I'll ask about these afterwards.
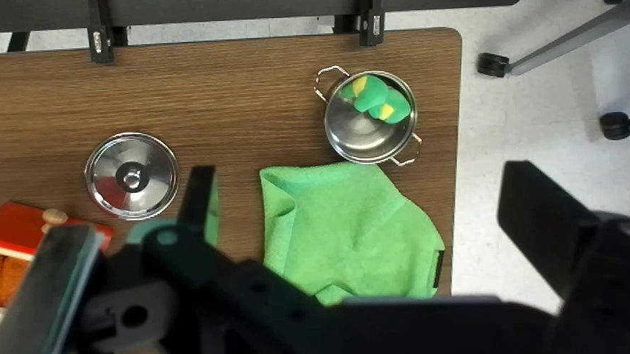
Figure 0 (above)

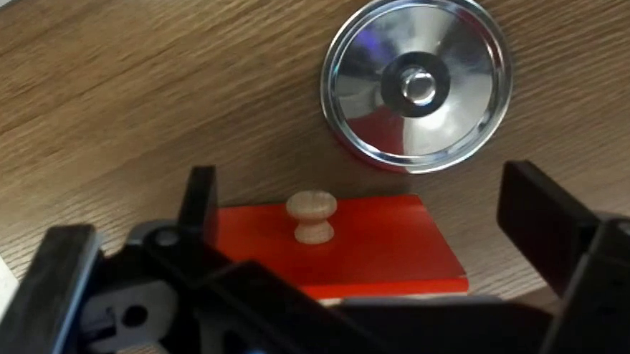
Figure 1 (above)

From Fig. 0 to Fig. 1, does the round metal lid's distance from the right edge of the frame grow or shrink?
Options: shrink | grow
shrink
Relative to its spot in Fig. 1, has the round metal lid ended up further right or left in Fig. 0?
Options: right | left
left
